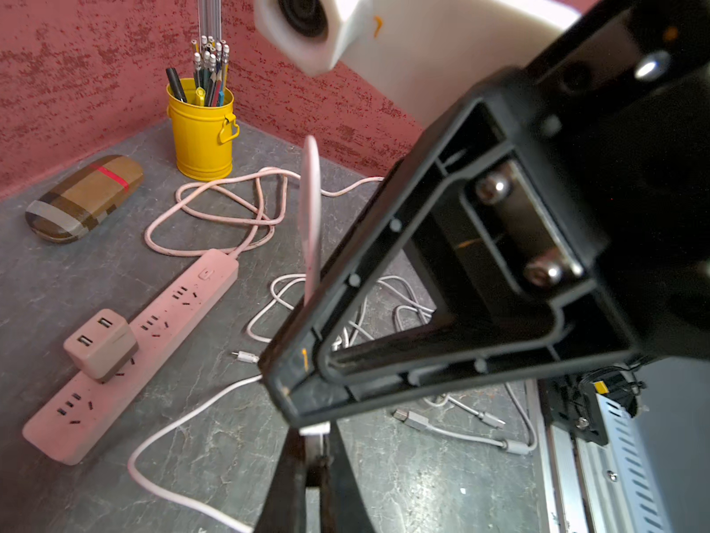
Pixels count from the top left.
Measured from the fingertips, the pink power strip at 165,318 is 0.259 m away.
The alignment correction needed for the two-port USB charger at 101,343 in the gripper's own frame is 0.165 m left and 0.069 m down.
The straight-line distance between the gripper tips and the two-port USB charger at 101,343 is 0.216 m.
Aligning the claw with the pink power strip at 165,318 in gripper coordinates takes 0.150 m left and 0.097 m down.
